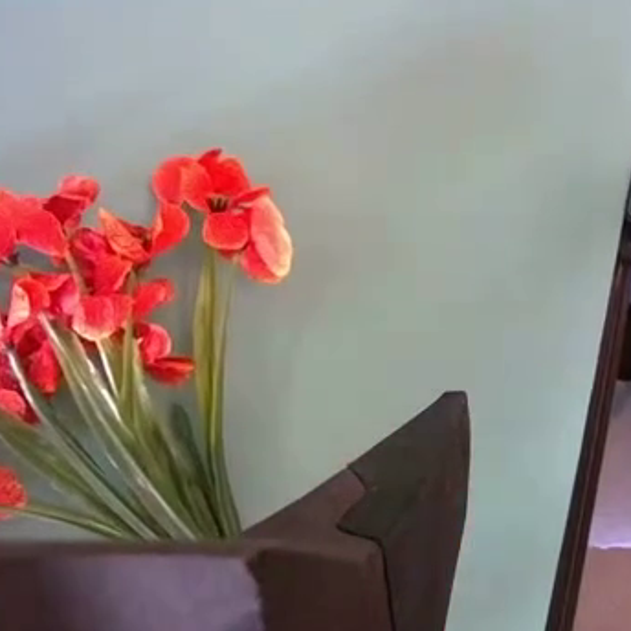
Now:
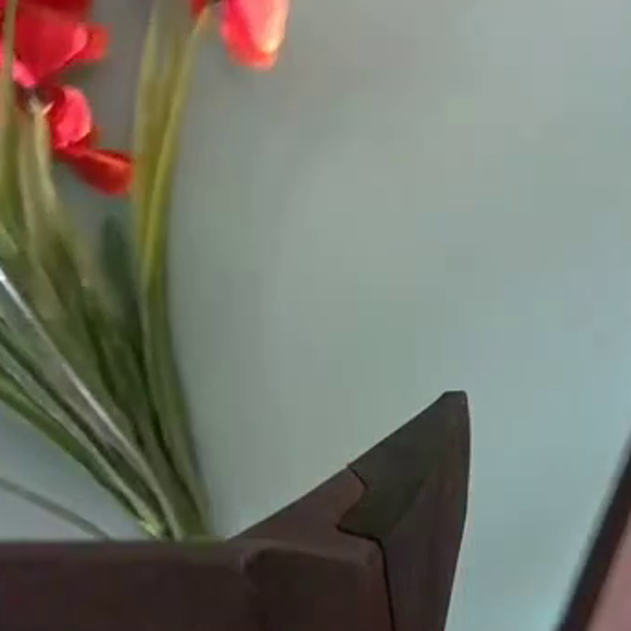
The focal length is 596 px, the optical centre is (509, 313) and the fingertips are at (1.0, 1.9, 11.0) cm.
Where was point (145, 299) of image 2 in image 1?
[213, 456]
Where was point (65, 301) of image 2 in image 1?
[162, 468]
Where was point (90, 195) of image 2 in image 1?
[161, 388]
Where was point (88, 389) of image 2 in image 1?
[186, 526]
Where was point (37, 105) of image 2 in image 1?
[131, 338]
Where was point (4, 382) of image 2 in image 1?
[130, 534]
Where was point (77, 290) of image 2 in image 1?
[168, 458]
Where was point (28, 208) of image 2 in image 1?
[134, 407]
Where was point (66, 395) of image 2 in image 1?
[170, 535]
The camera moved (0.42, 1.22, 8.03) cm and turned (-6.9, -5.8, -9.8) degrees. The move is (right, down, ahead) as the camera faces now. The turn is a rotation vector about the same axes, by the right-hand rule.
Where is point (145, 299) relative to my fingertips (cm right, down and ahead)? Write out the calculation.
Match in image 1: (213, 456)
Lens distortion: small
Corrected for the turn = (213, 456) rotated by (6.9, 5.8, 9.8) degrees = (276, 334)
Shift in x = 276 - 145 = 131 px
Pixels from centre = 276 - 509 = -233 px
Depth = (focal length * move right - pixels from centre * move ahead) / shift = (596 * 0.42 - (-233) * 8.03) / 131 = (250.32 - (-1870.99)) / 131 = 2121.31 / 131 = 16.2 cm
Right of the camera = (x - centre x) * depth / focal length = (145 - 509) * 16.2 / 596 = -9.9 cm
Down from the camera = (y - centre y) * depth / focal length = (299 - 313) * 16.2 / 596 = -0.4 cm
From the fingertips = (right, down, depth) - fingertips = (-9.9, -0.4, 16.2) - (1.0, 1.9, 11.0) = (-10.9, -2.3, 5.2) cm
Between the fingers? no
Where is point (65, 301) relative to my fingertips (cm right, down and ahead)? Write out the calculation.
Match in image 1: (162, 468)
Lens distortion: small
Corrected for the turn = (162, 468) rotated by (6.9, 5.8, 9.8) degrees = (230, 336)
Shift in x = 230 - 65 = 165 px
Pixels from centre = 230 - 509 = -279 px
Depth = (focal length * move right - pixels from centre * move ahead) / shift = (596 * 0.42 - (-279) * 8.03) / 165 = (250.32 - (-2240.37)) / 165 = 2490.69 / 165 = 15.1 cm
Right of the camera ~ -11.4 cm
Down from the camera ~ -0.3 cm
From the fingertips = (right, down, depth) - fingertips = (-11.4, -0.3, 15.1) - (1.0, 1.9, 11.0) = (-12.4, -2.2, 4.1) cm
Between the fingers? no
